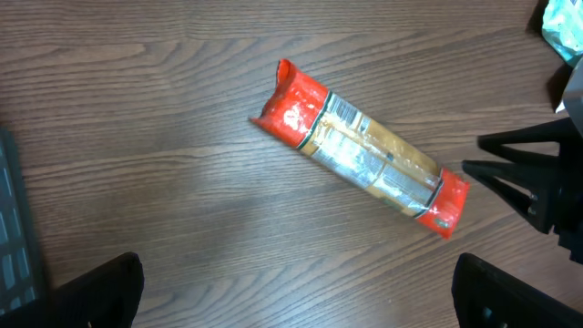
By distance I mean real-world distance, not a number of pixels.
The segment joining the spot at (147, 301) and the spot at (468, 63) has a length of 53.5 cm.
The distance of the spot at (430, 125) from the spot at (344, 47) is about 16.4 cm.
Straight-line distance, the spot at (116, 231) to the spot at (235, 26): 27.3 cm.
The camera's distance to the spot at (147, 301) comes out to 33.2 cm.
Between the spot at (116, 231) and the spot at (468, 63), the one that lies farther from the camera is the spot at (468, 63).
